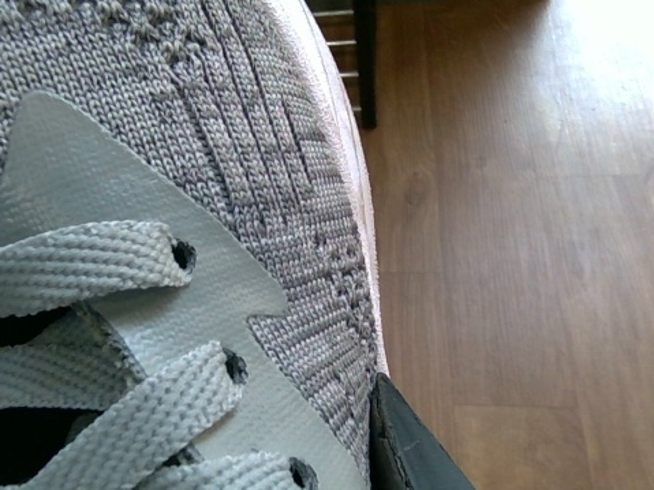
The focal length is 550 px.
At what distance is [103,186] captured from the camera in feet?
0.222

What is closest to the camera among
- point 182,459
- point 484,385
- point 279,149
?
point 182,459

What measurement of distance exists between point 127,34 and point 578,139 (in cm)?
65.6

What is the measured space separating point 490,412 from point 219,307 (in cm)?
47.3

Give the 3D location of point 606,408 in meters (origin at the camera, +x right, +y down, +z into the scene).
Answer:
(0.251, 0.147, 0.482)

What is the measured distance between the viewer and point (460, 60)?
2.396 ft

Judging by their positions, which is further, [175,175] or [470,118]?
[470,118]

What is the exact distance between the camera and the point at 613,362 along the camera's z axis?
0.503 meters

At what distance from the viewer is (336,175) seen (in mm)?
89

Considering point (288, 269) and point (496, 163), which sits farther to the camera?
point (496, 163)

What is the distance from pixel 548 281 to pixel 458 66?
1.073 feet

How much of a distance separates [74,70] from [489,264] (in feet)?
1.759

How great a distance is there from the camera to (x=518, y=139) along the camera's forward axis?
646 millimetres

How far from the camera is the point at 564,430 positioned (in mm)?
476

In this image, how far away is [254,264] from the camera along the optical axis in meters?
0.074

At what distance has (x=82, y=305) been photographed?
0.063 m

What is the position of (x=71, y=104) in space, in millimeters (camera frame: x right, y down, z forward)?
(-32, -18, 69)

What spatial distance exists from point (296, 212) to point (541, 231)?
552 mm

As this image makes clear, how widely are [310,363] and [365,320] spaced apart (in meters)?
0.017

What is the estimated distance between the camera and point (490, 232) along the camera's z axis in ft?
1.922

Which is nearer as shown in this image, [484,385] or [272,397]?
[272,397]

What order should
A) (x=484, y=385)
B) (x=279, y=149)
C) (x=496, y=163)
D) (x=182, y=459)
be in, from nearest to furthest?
(x=182, y=459)
(x=279, y=149)
(x=484, y=385)
(x=496, y=163)

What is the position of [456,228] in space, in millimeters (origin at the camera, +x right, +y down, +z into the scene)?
(140, -17, 592)
